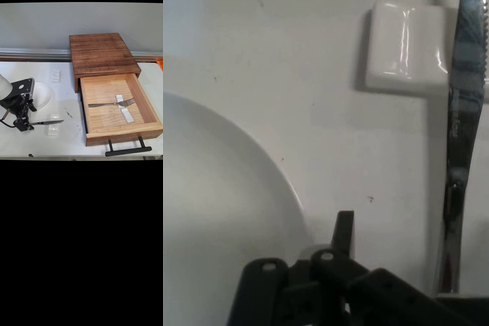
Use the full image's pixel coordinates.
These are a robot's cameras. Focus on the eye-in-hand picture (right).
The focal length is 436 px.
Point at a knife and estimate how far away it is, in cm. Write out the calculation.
Location: (462, 145)
Edges: (447, 134), (475, 136)
Size in pixels = sqrt((475 - 447)^2 + (136 - 134)^2) = 28 px
Physical size ≈ 1.4 cm
Depth = focal length * physical size / size in pixels = 436 * 1.4 / 28 = 21.8 cm
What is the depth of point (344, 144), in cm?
22.4
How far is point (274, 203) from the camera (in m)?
0.208
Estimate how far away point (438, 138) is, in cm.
22.7
